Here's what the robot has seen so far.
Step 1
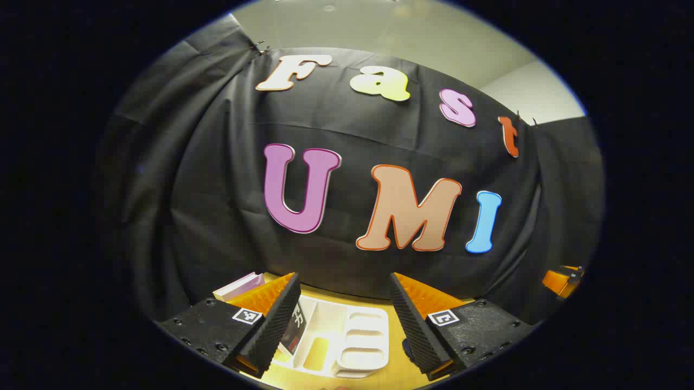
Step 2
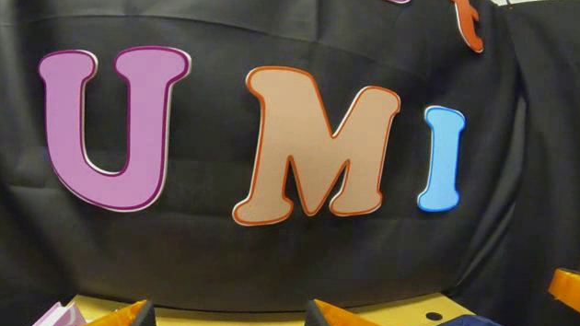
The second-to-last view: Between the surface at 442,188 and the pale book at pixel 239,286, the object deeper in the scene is the surface at 442,188.
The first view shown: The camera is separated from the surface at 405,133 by 0.534 m.
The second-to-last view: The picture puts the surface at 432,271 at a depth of 0.565 m.
